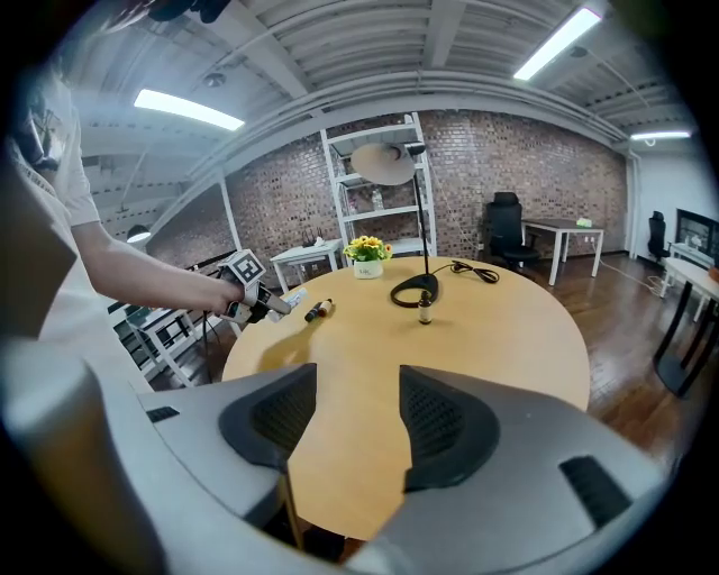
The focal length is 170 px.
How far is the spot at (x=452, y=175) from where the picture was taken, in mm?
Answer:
1901 mm or so.
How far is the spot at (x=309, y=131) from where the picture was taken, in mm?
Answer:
1965 mm or so.
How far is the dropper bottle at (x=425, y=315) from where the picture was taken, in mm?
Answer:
369 mm or so.
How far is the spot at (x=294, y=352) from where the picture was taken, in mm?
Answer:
375 mm or so.
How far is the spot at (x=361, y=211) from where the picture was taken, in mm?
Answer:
2316 mm or so.
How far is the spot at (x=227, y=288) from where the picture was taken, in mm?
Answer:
308 mm or so.
